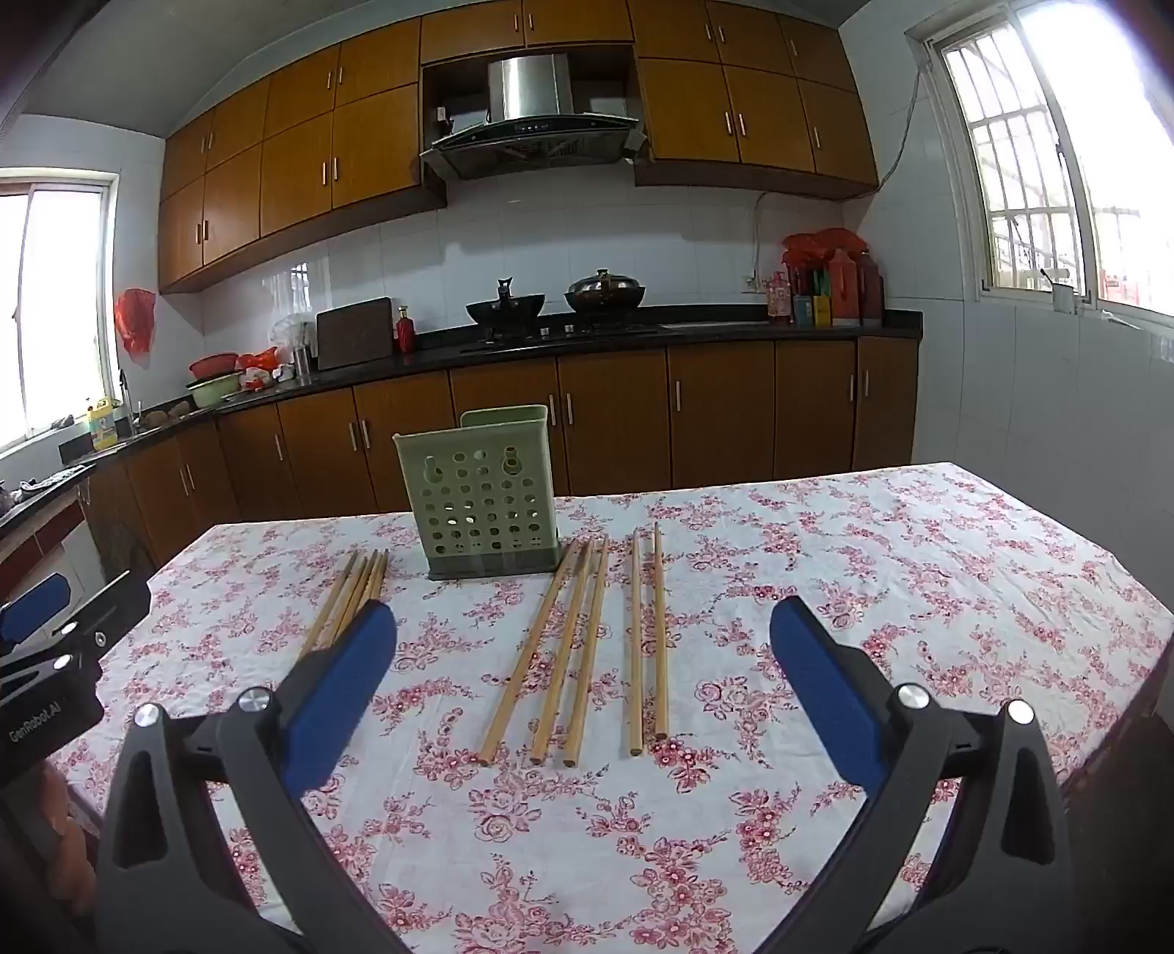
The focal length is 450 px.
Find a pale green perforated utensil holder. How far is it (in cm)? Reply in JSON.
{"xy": [478, 478], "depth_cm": 36.0}
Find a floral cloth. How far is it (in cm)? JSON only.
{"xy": [687, 846], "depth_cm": 15.1}
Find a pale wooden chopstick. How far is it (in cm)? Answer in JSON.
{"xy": [544, 730], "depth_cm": 22.7}
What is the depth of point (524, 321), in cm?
159.5
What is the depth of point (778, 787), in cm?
17.2
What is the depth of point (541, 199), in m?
1.714
